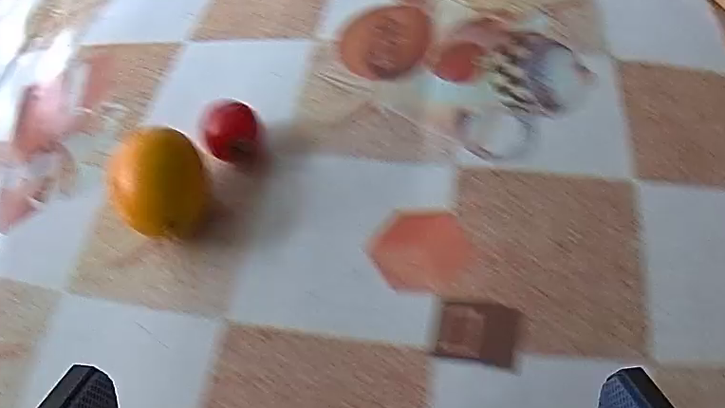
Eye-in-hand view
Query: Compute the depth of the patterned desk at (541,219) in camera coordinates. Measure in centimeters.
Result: Approx. 18.2 centimeters.
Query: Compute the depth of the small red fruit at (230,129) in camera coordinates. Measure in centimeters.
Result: Approx. 19.8 centimeters.
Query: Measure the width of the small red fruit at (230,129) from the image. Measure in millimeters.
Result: Approx. 23 millimeters.
